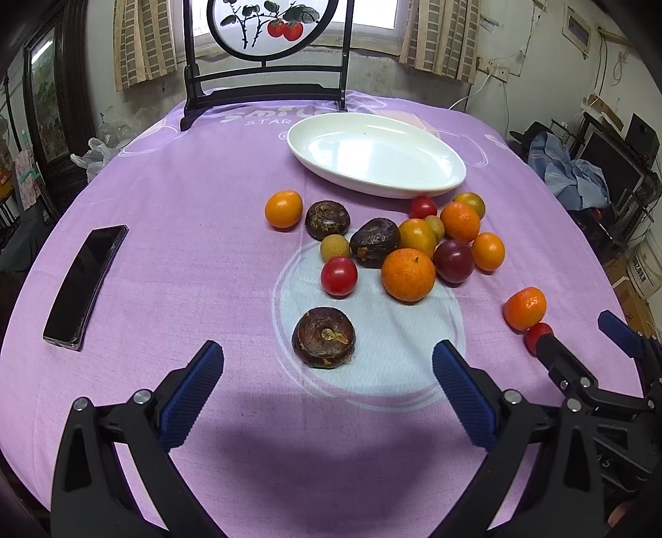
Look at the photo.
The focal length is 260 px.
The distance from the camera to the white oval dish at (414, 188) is twenty-four centimetres.
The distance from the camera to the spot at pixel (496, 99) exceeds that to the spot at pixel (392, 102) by thirty-two centimetres.
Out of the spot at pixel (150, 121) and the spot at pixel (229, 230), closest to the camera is the spot at pixel (229, 230).
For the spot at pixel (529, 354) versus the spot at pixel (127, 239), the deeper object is the spot at pixel (127, 239).
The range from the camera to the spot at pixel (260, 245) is twenty-three centimetres.
